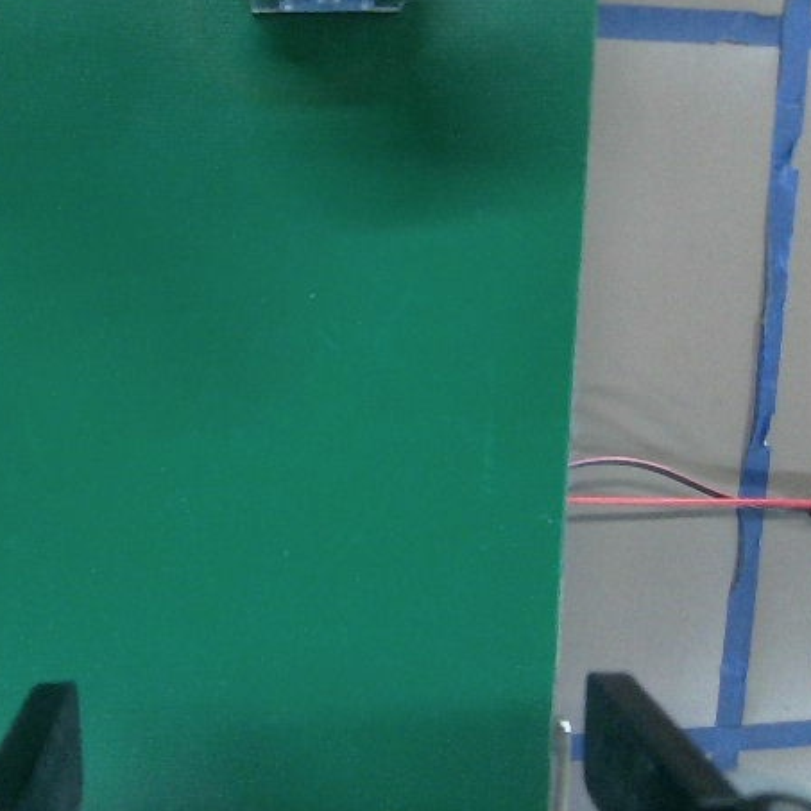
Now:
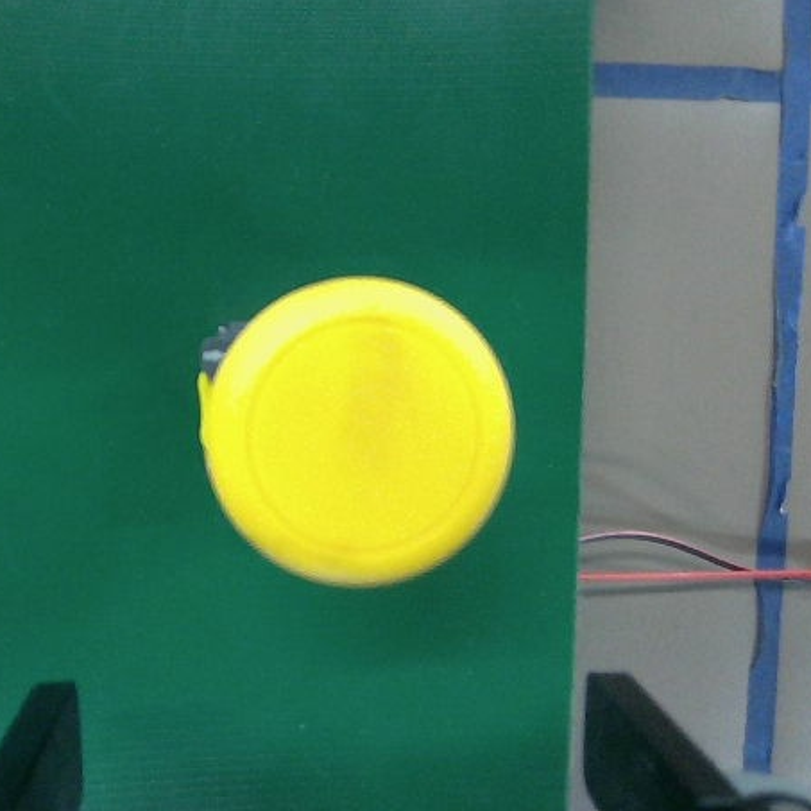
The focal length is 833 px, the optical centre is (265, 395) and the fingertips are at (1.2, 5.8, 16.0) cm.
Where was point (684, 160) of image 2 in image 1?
[684, 101]
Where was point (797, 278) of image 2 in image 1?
[789, 220]
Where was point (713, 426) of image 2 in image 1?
[702, 361]
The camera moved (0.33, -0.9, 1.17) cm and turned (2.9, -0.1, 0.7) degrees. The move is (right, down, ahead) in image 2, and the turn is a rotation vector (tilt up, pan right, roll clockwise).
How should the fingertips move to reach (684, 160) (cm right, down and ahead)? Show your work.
In image 1: (684, 101)
Lens distortion: small
Corrected for the turn = (684, 101) rotated by (-2.9, 0.1, -0.7) degrees = (676, 142)
Shift in y = 142 - 160 = -18 px
Pixels from centre = 142 - 395 = -253 px
Depth = (focal length * move down - pixels from centre * move ahead) / shift = (833 * (-0.9) - (-253) * 1.17) / (-18) = (-749.7 - (-296.01)) / (-18) = -453.69 / (-18) = 25.2 cm
Right of the camera = (x - centre x) * depth / focal length = (684 - 265) * 25.2 / 833 = 12.7 cm
Down from the camera = (y - centre y) * depth / focal length = (160 - 395) * 25.2 / 833 = -7.1 cm
Offset = (right, down, depth) - fingertips = (12.7, -7.1, 25.2) - (1.2, 5.8, 16.0) = (11.5, -12.9, 9.2) cm
Would the fingertips close on that exact spot? no
